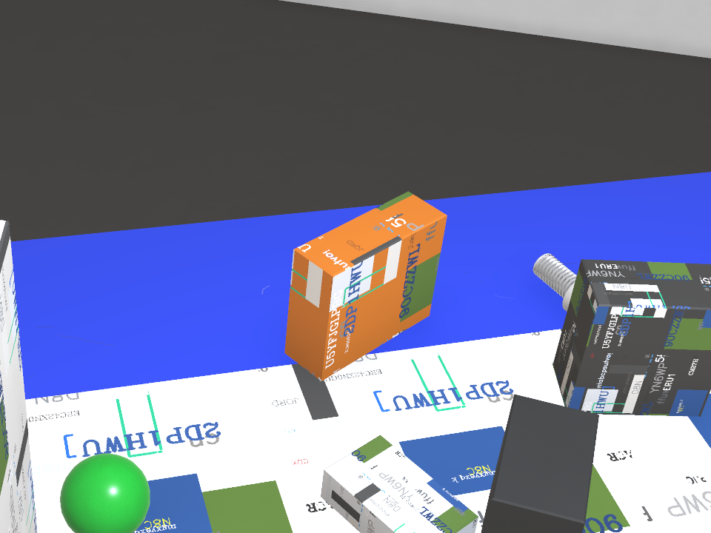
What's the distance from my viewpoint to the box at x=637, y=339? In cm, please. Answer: 61.4
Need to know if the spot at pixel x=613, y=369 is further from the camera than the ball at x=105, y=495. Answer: Yes.
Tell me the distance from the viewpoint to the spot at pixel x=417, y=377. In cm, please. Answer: 65.6
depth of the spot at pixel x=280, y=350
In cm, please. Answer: 66.4
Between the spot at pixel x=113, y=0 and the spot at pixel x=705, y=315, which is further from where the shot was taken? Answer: spot at pixel x=113, y=0
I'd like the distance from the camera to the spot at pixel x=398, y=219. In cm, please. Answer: 64.6
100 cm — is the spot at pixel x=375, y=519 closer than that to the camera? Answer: Yes.
